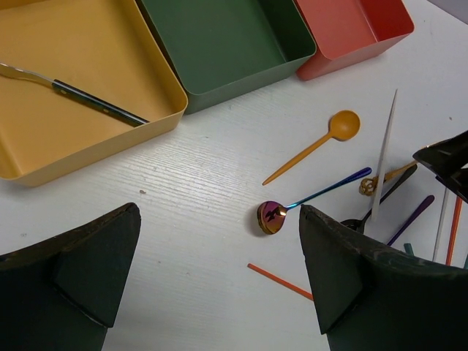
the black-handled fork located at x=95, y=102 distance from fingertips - 23 cm
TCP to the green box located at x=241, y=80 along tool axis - 21 cm
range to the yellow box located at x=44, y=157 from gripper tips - 24 cm
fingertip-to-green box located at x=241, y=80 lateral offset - Right 2 cm
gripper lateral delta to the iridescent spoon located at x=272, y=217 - Right 6 cm
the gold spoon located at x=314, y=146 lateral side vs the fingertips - Right
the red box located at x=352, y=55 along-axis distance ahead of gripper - 29 cm
